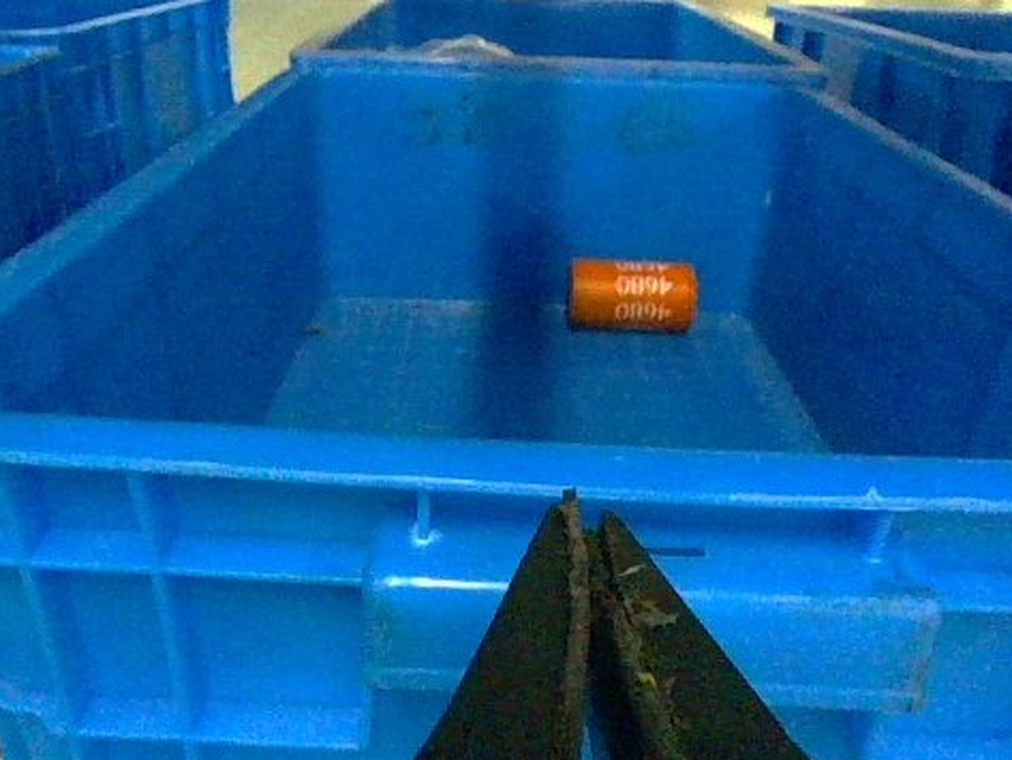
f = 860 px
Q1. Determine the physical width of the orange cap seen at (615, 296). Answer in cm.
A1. 4.2 centimeters

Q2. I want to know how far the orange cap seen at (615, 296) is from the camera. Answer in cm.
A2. 53.7 centimeters

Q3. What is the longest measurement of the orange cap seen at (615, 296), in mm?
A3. 79 millimeters

